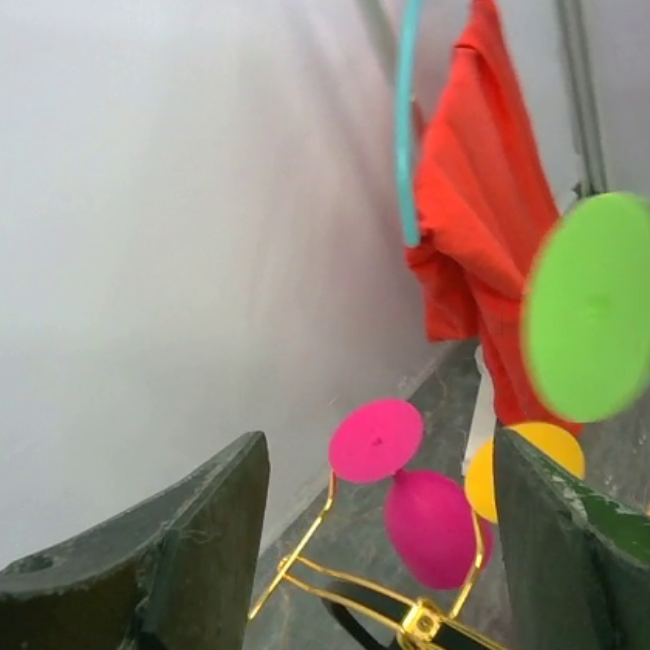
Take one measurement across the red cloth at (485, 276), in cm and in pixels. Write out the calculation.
True size ≈ 40.0 cm
Endpoints: (462, 36), (500, 420)
Size in the image = √((500 - 462)² + (420 - 36)²) = 386 px
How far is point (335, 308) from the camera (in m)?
0.698
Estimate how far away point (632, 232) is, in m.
0.186
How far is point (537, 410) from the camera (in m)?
0.633
